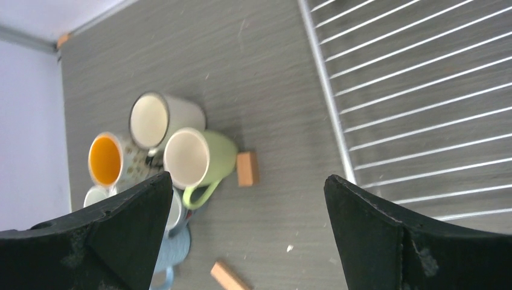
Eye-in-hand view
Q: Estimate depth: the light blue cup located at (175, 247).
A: Approximately 45.2 cm
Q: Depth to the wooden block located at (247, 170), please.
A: Approximately 40.4 cm
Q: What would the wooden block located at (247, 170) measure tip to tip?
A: Approximately 5.1 cm
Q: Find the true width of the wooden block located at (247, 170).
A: Approximately 3.3 cm
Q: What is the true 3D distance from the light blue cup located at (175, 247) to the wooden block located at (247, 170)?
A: Approximately 19.4 cm
